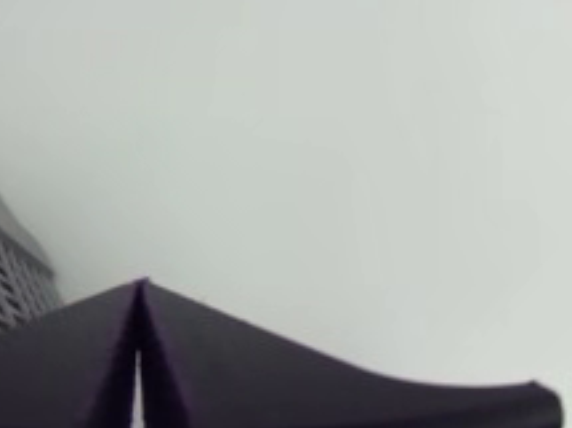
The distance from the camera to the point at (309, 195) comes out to 23.7 centimeters.
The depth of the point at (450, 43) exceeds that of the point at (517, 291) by 5.0 centimeters.
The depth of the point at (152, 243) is 23.7 centimeters.
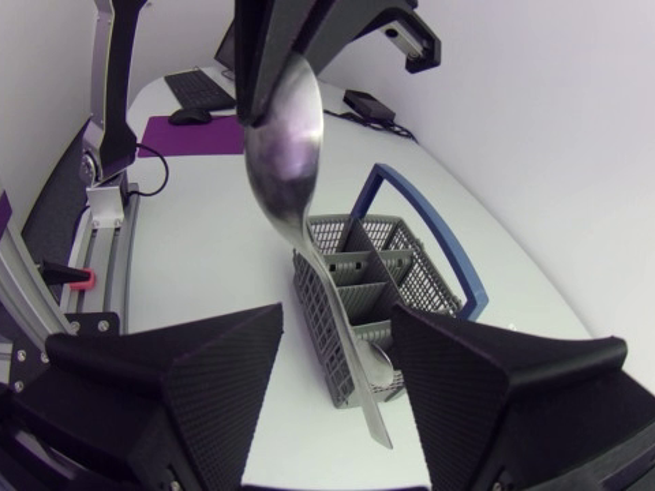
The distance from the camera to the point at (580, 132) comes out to 52.7 centimeters.
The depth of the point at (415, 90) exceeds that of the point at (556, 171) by 43.1 centimeters.
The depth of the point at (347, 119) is 106.3 centimeters.
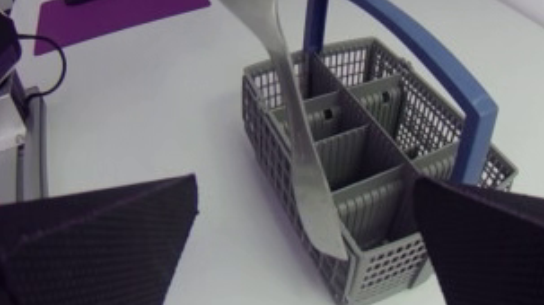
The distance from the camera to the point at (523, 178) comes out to 41.4 centimeters.
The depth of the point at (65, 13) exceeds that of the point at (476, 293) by 66.4 centimeters.
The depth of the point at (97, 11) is 72.9 centimeters.
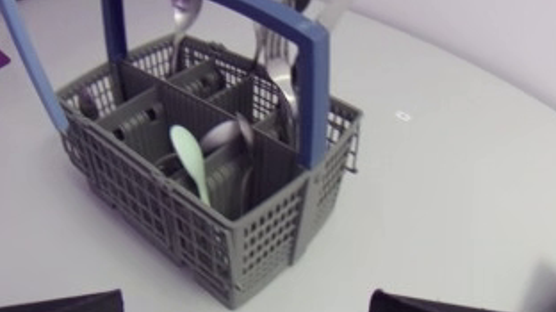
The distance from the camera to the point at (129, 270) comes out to 32.1 centimeters.
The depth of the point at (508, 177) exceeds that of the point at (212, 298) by 13.7 centimeters.
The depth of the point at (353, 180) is 42.0 centimeters.
